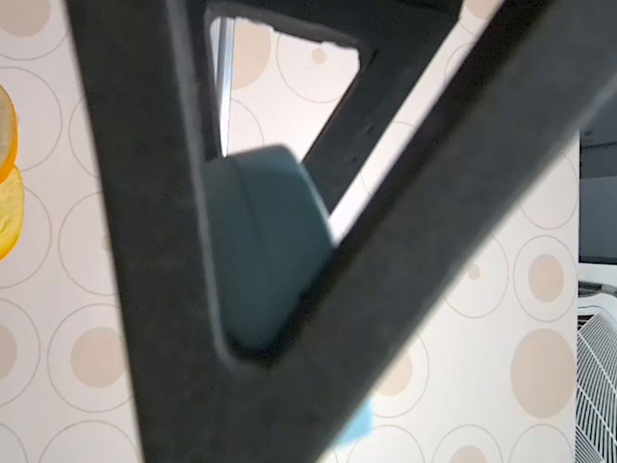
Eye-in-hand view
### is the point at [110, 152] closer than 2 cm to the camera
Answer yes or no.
No

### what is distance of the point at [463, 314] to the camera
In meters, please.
Roughly 0.757 m from the viewpoint.

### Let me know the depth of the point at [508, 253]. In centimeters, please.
78.2 cm from the camera.

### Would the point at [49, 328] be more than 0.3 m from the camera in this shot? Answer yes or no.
Yes

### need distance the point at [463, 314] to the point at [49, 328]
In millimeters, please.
It comes to 491 mm.

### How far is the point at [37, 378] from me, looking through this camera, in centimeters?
Its depth is about 57.7 cm.

